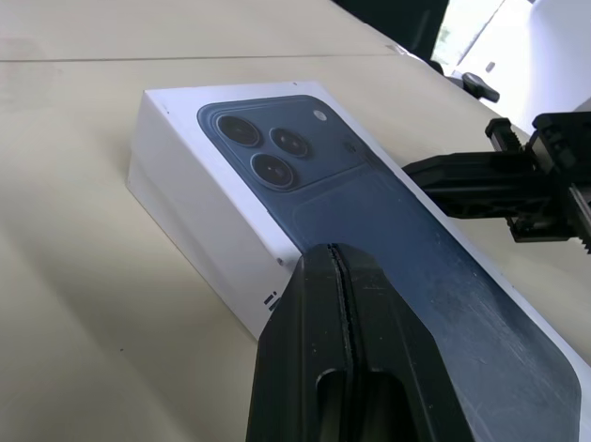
1. Measure the surface at x=261, y=97 to the surface at x=437, y=187, straight line.
9.4 centimeters.
2. how far away is the surface at x=516, y=214 from the surface at x=126, y=183
18.3 centimeters.
3. The surface at x=543, y=183 or the surface at x=261, y=97, farther from camera?
The surface at x=543, y=183.
4. From where the camera is, is the surface at x=126, y=183 the more distant one compared to the surface at x=49, y=73? Answer yes or no.
No.
5. I want to know how far the surface at x=350, y=338 is from the camera.
6.2 centimeters.
6. Estimate how far from the lens the surface at x=516, y=214 is.
18.1 centimeters.
7. Work out how far the surface at x=437, y=187 is from the camera's viewpoint.
17.9 centimeters.
